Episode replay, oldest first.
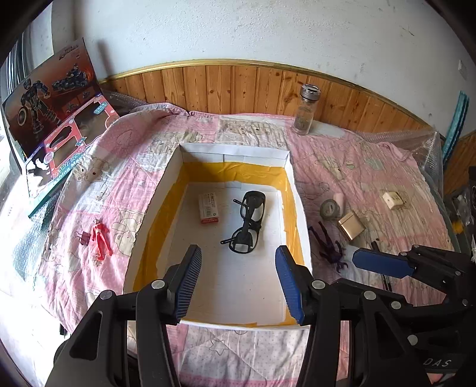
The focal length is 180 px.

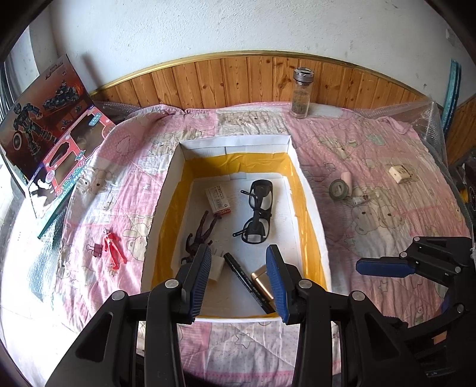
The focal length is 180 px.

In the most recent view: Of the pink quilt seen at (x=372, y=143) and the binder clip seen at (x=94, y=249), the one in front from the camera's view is the binder clip.
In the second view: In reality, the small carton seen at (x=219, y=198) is 4 centimetres wide.
